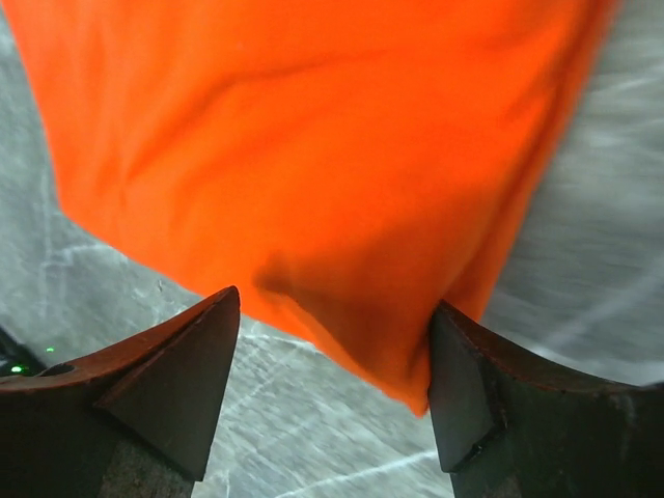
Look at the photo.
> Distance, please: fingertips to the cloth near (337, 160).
approx 0.050 metres
